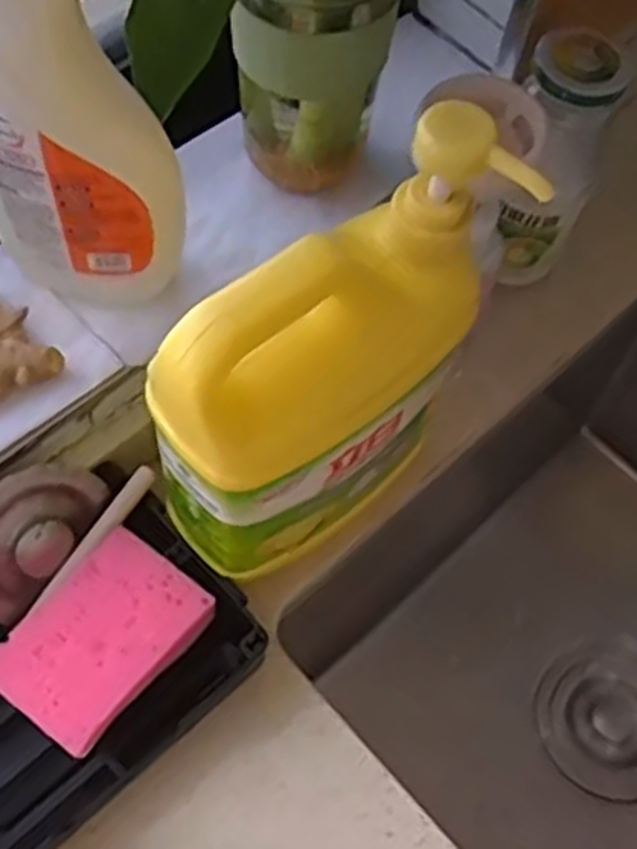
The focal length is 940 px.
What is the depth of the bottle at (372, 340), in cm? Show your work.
Opposite edges: (168, 510), (552, 184)
Actual span ~ 21.6 cm
Apparent span = sqrt((552 - 168)**2 + (510 - 184)**2) = 504 px
Distance = focal length * actual span / apparent span = 940 * 21.6 / 504 = 40.3 cm
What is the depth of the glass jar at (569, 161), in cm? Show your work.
Opposite edges: (594, 30), (509, 285)
Actual span ~ 15.2 cm
Apparent span = sqrt((594 - 509)**2 + (285 - 30)**2) = 269 px
Distance = focal length * actual span / apparent span = 940 * 15.2 / 269 = 53.1 cm
